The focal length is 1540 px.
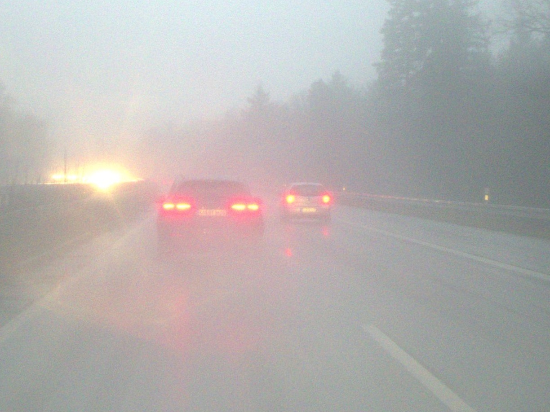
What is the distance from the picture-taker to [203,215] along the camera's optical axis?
25294mm

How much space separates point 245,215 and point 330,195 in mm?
27064

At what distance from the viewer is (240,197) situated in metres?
25.4

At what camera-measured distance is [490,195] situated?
53431mm

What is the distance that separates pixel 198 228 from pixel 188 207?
39cm

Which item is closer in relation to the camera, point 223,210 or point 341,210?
point 223,210

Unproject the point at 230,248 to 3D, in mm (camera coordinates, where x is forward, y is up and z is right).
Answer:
(25211, -698, -731)

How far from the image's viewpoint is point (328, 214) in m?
52.2

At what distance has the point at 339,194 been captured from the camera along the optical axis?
52.2 metres

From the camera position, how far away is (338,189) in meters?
52.3

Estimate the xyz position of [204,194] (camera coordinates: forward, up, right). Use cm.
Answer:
(2531, 19, -116)

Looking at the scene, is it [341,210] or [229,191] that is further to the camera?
[341,210]

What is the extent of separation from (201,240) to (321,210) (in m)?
27.0

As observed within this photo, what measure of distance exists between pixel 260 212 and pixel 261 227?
0.87 ft

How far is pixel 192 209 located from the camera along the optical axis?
83.2 ft

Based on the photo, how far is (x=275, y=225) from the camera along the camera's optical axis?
83.1ft

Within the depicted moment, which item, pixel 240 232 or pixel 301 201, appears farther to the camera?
pixel 301 201

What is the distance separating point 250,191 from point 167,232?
1544mm

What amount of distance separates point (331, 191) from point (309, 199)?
30.9 inches

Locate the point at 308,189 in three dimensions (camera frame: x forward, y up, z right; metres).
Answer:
(52.45, 0.56, 1.14)

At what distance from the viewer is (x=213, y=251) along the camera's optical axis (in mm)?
25240
